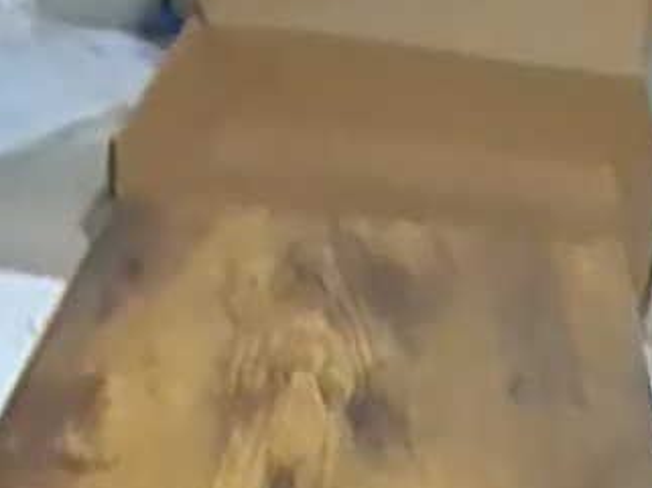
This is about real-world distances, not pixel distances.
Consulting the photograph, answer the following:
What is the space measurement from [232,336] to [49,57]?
735 millimetres

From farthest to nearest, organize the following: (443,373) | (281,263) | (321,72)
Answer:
(321,72)
(281,263)
(443,373)

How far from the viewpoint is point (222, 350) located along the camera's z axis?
0.691m

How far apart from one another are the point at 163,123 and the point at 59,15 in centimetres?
48.2

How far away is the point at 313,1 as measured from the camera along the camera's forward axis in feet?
4.640

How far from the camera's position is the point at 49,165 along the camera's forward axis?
3.896 feet

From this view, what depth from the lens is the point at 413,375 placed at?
0.694m

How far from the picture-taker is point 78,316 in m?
0.721

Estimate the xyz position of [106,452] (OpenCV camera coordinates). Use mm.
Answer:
(-85, 81, 616)

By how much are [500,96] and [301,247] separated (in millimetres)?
426

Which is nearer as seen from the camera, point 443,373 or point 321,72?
point 443,373

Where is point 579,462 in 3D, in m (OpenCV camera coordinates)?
(0.105, 0.091, 0.636)

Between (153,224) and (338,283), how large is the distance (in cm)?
10.4

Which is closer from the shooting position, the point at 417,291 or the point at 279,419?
the point at 279,419

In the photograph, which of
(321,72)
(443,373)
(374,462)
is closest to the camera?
(374,462)

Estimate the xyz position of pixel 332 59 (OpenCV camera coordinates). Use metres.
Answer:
(0.005, -0.138, 1.153)

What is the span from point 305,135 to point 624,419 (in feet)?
1.729

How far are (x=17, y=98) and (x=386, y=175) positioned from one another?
14.19 inches

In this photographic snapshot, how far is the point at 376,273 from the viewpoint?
78.6 centimetres

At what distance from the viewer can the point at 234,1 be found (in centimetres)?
141.2

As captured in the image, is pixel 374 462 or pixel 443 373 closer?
pixel 374 462

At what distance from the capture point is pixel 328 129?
1.157 m

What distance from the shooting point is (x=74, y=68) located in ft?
4.453
